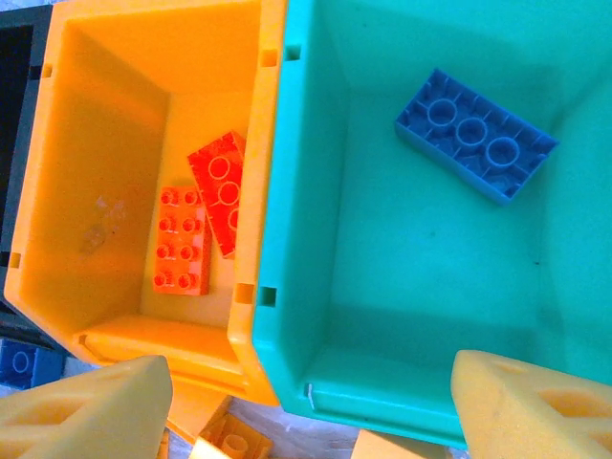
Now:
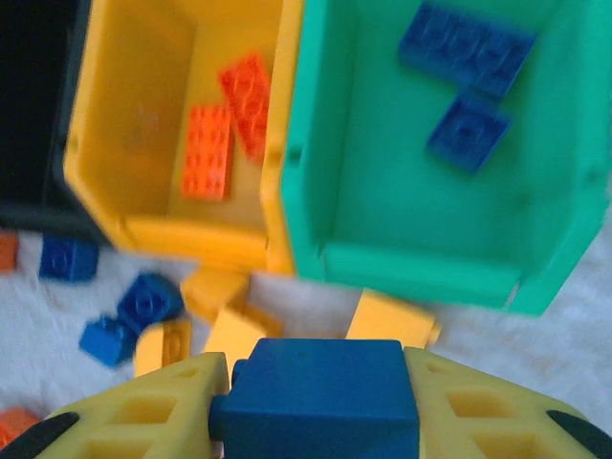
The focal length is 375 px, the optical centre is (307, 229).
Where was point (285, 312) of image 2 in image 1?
[274, 426]
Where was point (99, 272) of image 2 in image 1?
[69, 371]
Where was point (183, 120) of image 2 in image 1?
[156, 201]
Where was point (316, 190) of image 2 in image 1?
[300, 320]
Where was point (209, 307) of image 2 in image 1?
[186, 433]
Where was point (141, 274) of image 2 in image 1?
hidden
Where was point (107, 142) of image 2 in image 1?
[59, 249]
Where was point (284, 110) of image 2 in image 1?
[255, 234]
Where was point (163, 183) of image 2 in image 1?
[133, 275]
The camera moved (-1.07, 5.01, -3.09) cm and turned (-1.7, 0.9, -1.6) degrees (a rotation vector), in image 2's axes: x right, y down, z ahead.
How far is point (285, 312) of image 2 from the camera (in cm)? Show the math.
In image 1: (274, 426)
Lens distortion: small
Without the rotation = (274, 426) rotated by (1.7, -0.9, 1.6) degrees = (263, 411)
Disparity in y = 411 - 312 = 99 px
Pixels from centre = 411 - 229 = 182 px
Depth = (focal length * move down - pixels from centre * move ahead) / disparity = (375 * 5.01 - 182 * (-3.09)) / 99 = (1878.75 - (-562.38)) / 99 = 2441.13 / 99 = 24.7 cm
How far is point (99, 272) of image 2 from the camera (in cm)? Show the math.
In image 1: (69, 371)
Lens distortion: small
Without the rotation = (69, 371) rotated by (1.7, -0.9, 1.6) degrees = (59, 353)
Disparity in y = 353 - 272 = 81 px
Pixels from centre = 353 - 229 = 124 px
Depth = (focal length * move down - pixels from centre * move ahead) / disparity = (375 * 5.01 - 124 * (-3.09)) / 81 = (1878.75 - (-383.16)) / 81 = 2261.91 / 81 = 27.9 cm
